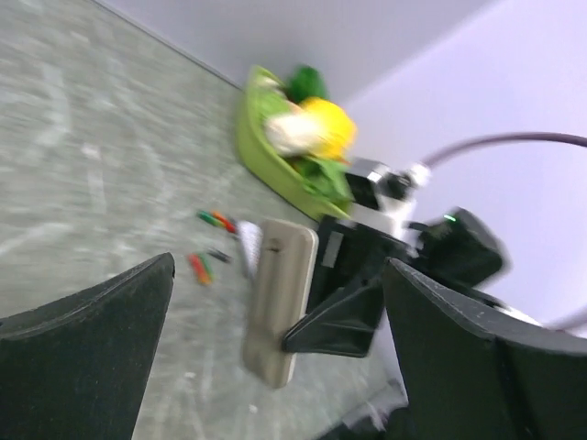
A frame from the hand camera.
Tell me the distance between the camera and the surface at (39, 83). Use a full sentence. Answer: The camera sees the surface at (39, 83) at a depth of 16.7 inches.
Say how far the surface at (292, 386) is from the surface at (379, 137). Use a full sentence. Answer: Measured in 3D, the distance from the surface at (292, 386) to the surface at (379, 137) is 25.3 inches.
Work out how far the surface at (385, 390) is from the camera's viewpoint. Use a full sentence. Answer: The surface at (385, 390) lies at roughly 30.1 inches from the camera.
